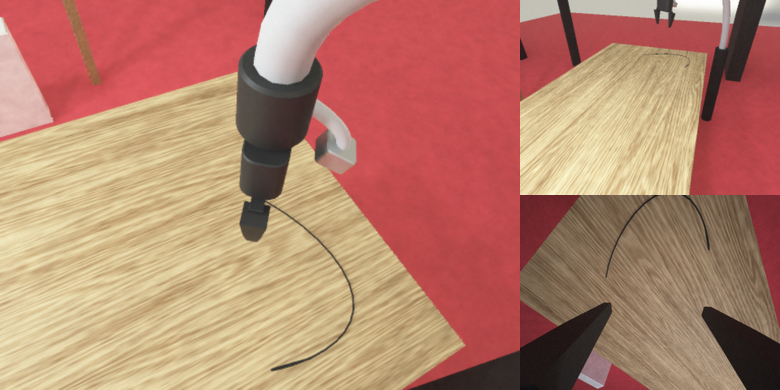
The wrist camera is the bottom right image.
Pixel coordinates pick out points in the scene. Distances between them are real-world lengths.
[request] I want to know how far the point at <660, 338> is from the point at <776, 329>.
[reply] 45.3 cm
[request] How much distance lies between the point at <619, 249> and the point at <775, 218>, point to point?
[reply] 117.9 cm
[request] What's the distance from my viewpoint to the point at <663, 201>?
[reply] 22.9 cm
